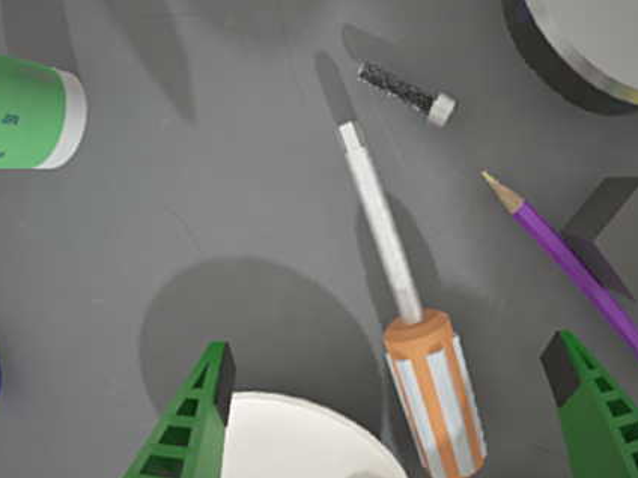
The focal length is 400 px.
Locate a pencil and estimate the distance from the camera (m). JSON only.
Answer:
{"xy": [578, 275], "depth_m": 0.133}

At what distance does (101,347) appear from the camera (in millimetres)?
191

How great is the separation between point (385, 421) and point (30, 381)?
22.9 cm

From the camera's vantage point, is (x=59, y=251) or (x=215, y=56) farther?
(x=59, y=251)

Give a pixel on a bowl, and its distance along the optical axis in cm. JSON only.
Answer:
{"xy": [304, 456], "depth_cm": 17.0}

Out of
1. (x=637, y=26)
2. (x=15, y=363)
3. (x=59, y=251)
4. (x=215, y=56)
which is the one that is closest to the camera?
(x=637, y=26)

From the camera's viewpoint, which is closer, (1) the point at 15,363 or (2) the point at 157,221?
(2) the point at 157,221

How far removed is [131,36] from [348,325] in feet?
0.557

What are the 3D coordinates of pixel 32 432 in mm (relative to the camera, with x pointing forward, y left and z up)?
(221, 212, -144)

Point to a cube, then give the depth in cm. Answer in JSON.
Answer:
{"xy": [625, 235], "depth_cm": 10.7}

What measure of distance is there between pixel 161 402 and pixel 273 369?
0.069 meters

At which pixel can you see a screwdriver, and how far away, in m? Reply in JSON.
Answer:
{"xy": [419, 341], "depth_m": 0.130}

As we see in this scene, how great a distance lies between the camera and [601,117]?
13.0cm

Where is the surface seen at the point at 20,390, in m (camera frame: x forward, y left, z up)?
(0.216, 0.211, -0.108)

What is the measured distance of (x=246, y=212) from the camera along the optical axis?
0.164 metres

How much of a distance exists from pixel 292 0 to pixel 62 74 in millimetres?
121

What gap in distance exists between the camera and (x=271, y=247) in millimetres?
164

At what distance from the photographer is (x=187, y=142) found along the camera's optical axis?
16.6cm

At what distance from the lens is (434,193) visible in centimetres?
14.8

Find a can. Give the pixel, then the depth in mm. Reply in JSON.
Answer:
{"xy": [608, 30], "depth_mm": 95}

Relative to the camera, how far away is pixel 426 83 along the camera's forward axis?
14.3cm

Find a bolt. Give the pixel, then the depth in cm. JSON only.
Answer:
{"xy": [411, 95], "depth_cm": 13.6}

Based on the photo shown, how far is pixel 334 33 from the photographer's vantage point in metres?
0.148
